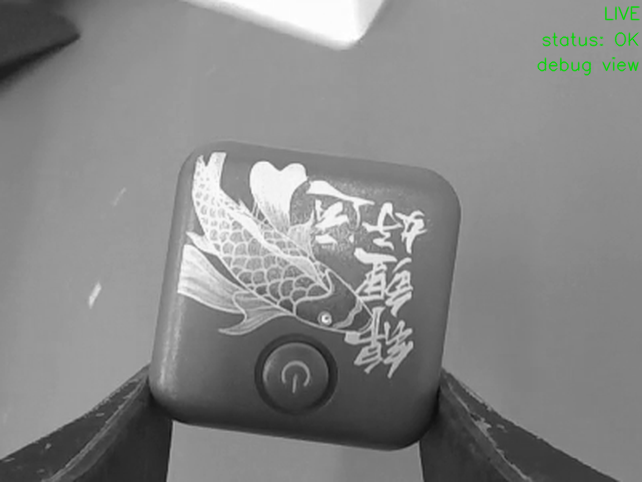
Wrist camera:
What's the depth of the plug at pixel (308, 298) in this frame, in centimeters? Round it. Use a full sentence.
Along the camera's viewing axis, the plug at pixel (308, 298) is 12 centimetres out.

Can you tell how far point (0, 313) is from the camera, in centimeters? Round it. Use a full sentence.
Measured from the camera, point (0, 313) is 31 centimetres away.

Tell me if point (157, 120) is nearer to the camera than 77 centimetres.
Yep.

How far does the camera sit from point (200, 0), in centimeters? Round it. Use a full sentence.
The image puts point (200, 0) at a depth of 36 centimetres.

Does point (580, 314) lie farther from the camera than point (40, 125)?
Nope.

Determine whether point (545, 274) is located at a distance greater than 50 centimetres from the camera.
Nope.

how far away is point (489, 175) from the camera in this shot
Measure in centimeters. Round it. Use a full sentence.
The distance between the lens and point (489, 175) is 28 centimetres.

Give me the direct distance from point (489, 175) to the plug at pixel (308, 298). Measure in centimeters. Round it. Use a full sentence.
Point (489, 175) and the plug at pixel (308, 298) are 19 centimetres apart.

